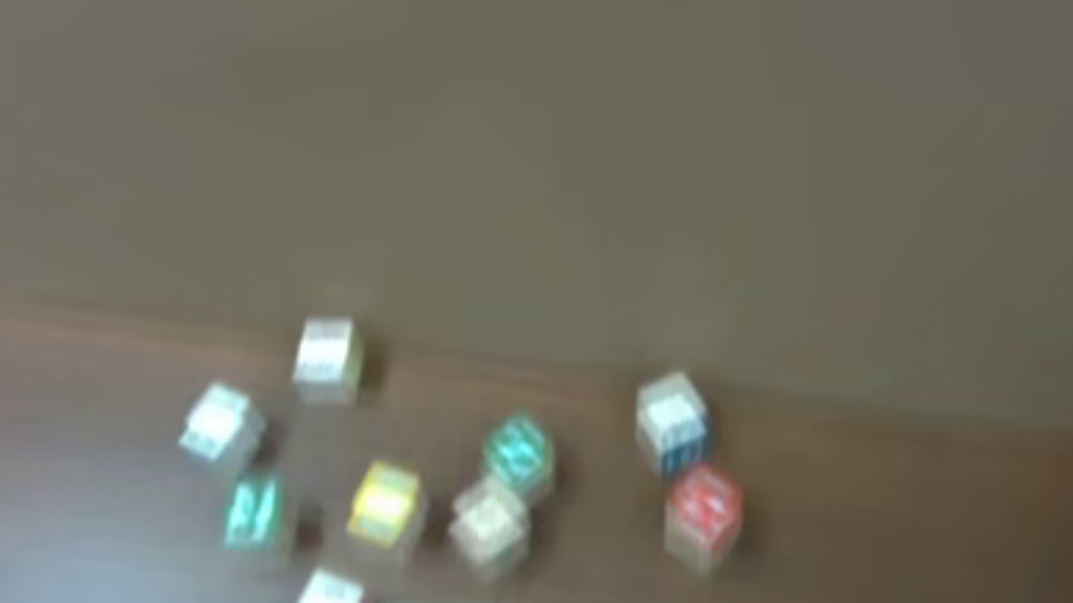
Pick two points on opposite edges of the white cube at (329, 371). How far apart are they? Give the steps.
Actual span: about 5.2 cm
Edge pixels: (329, 320), (329, 401)
Span in the image = 401 - 320 = 81 px
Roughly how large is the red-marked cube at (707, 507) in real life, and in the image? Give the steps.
Actual span: about 5.4 cm
Edge pixels: (681, 560), (723, 476)
Span in the image = sqrt((723 - 681)^2 + (560 - 476)^2) = 94 px
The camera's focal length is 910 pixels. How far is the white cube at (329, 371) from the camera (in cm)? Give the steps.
Depth = focal length * actual span / span in the image = 910 * 5.2 / 81 = 58.4 cm
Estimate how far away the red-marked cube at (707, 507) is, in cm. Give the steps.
Depth = focal length * actual span / span in the image = 910 * 5.4 / 94 = 52.3 cm
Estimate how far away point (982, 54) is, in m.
0.32
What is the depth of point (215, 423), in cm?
53.7
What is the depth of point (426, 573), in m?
0.51
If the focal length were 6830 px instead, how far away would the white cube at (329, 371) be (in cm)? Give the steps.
Depth = focal length * actual span / span in the image = 6830 * 5.2 / 81 = 438.5 cm
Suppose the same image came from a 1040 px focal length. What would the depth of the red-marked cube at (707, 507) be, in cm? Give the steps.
Depth = focal length * actual span / span in the image = 1040 * 5.4 / 94 = 59.7 cm
